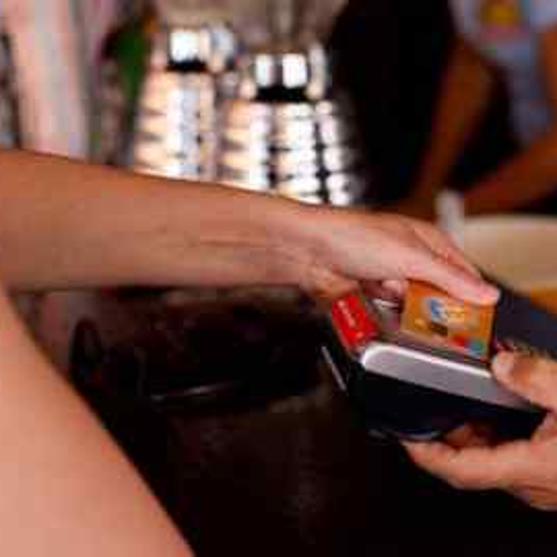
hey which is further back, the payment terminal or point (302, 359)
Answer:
Point (302, 359)
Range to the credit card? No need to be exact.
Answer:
129 cm
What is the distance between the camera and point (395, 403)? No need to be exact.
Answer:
122 cm
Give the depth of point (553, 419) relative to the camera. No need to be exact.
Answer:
127 cm
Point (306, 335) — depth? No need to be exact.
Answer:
153 cm
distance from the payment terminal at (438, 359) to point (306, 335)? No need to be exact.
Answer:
32 cm
